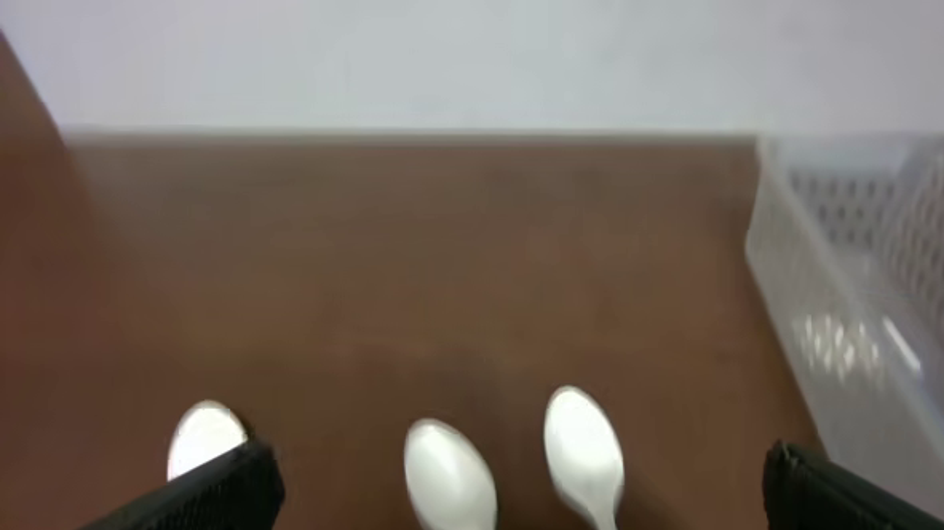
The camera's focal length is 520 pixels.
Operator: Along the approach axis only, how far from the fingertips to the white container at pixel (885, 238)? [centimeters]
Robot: 29.8
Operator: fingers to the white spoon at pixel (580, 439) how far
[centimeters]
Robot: 17.7
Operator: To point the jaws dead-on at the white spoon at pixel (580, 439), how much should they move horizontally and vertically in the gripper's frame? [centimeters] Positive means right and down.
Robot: (+3.4, +11.3)
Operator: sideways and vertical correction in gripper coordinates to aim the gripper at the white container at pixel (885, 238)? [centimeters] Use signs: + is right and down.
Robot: (+28.1, +6.6)
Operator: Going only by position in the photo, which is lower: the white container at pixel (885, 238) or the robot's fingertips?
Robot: the robot's fingertips
